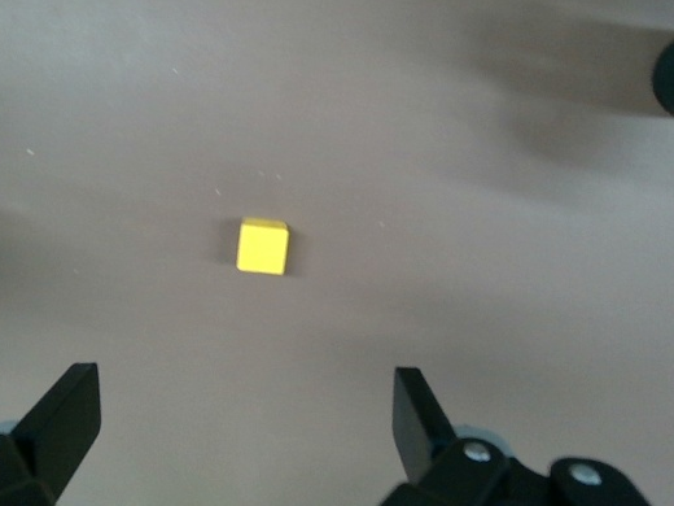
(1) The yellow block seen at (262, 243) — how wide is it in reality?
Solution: About 5.1cm.
